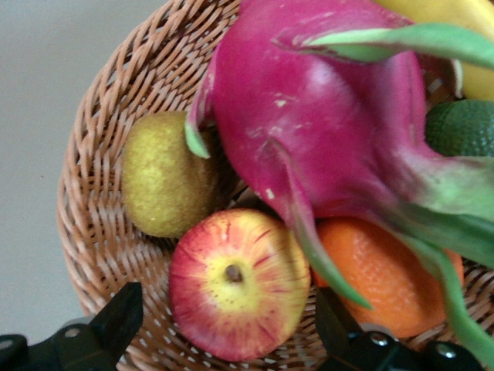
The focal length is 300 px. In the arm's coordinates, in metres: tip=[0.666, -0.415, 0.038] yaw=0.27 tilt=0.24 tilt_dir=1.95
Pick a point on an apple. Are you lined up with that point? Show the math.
Apple: at (238, 282)
Spot straight below the gripper: (230, 302)
Offset right in the image ≈ 0.006 m
Offset up in the image ≈ 0.014 m
Image right, in the arm's axes = (cos(yaw), sin(yaw)) = (cos(0.27), sin(0.27)) = (0.964, 0.267)
Image up, in the arm's axes = (-sin(yaw), cos(yaw)) = (-0.267, 0.964)
Move = offset right × image right + offset up × image up = 0.006 × (0.964, 0.267) + 0.014 × (-0.267, 0.964) = (0.002, 0.015) m
Target = tip + move = (0.666, -0.415) + (0.002, 0.015) = (0.668, -0.400) m
Distance to move = √(0.002² + 0.015²) = 0.015 m
Lined up (within 0.02 m)? 0.015 < 0.02, so yes
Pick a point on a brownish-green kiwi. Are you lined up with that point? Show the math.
Brownish-green kiwi: at (166, 186)
Spot straight below the gripper: (230, 302)
Offset right in the image ≈ -0.029 m
Offset up in the image ≈ 0.061 m
Image right, in the arm's axes = (cos(yaw), sin(yaw)) = (cos(0.27), sin(0.27)) = (0.964, 0.267)
Image up, in the arm's axes = (-sin(yaw), cos(yaw)) = (-0.267, 0.964)
Move = offset right × image right + offset up × image up = -0.029 × (0.964, 0.267) + 0.061 × (-0.267, 0.964) = (-0.044, 0.051) m
Target = tip + move = (0.666, -0.415) + (-0.044, 0.051) = (0.622, -0.364) m
Distance to move = √((-0.044)² + 0.051²) = 0.067 m
Lined up (within 0.02 m)? 0.067 ≥ 0.02, so no
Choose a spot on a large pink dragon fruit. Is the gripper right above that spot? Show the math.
Large pink dragon fruit: at (309, 131)
Spot straight below the gripper: (230, 302)
Offset right in the image ≈ 0.036 m
Offset up in the image ≈ 0.075 m
Image right, in the arm's axes = (cos(yaw), sin(yaw)) = (cos(0.27), sin(0.27)) = (0.964, 0.267)
Image up, in the arm's axes = (-sin(yaw), cos(yaw)) = (-0.267, 0.964)
Move = offset right × image right + offset up × image up = 0.036 × (0.964, 0.267) + 0.075 × (-0.267, 0.964) = (0.015, 0.082) m
Target = tip + move = (0.666, -0.415) + (0.015, 0.082) = (0.681, -0.333) m
Distance to move = √(0.015² + 0.082²) = 0.083 m
Lined up (within 0.02 m)? 0.083 ≥ 0.02, so no
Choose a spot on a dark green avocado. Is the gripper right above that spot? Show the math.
Dark green avocado: at (463, 127)
Spot straight below the gripper: (230, 302)
Offset right in the image ≈ 0.118 m
Offset up in the image ≈ 0.087 m
Image right, in the arm's axes = (cos(yaw), sin(yaw)) = (cos(0.27), sin(0.27)) = (0.964, 0.267)
Image up, in the arm's axes = (-sin(yaw), cos(yaw)) = (-0.267, 0.964)
Move = offset right × image right + offset up × image up = 0.118 × (0.964, 0.267) + 0.087 × (-0.267, 0.964) = (0.091, 0.115) m
Target = tip + move = (0.666, -0.415) + (0.091, 0.115) = (0.757, -0.300) m
Distance to move = √(0.091² + 0.115²) = 0.147 m
Lined up (within 0.02 m)? 0.147 ≥ 0.02, so no
